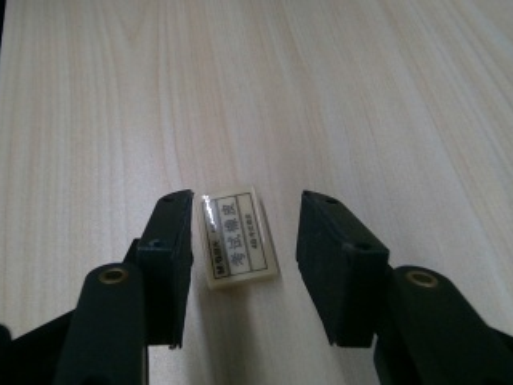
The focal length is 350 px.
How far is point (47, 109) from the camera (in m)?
0.159
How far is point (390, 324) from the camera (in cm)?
6.6
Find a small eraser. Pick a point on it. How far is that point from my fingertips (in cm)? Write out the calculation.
Where the fingertips would meet: pixel (238, 212), depth ≈ 11.2 cm
Small eraser: pixel (236, 243), depth ≈ 11.7 cm
Forward = object depth - fingertip depth = 11.7 - 11.2 = 0.5 cm
Right of the fingertips ≈ 0.0 cm
Down from the fingertips ≈ 1.0 cm
Straight-line distance = √(forward² + right² + down²) = √(0.5² + 0.0² + 1.0²) = 1.1 cm
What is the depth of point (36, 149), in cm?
15.2
